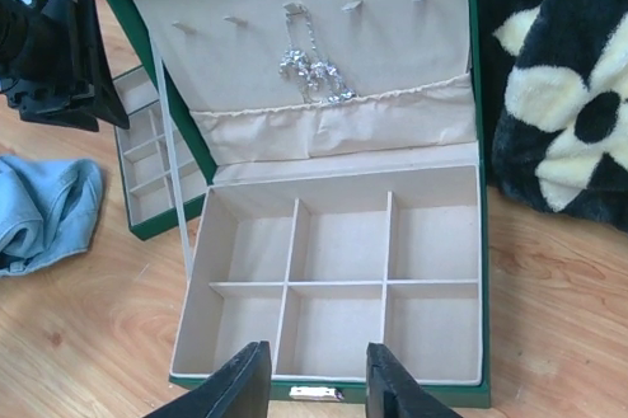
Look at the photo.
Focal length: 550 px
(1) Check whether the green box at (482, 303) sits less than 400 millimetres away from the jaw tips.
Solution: yes
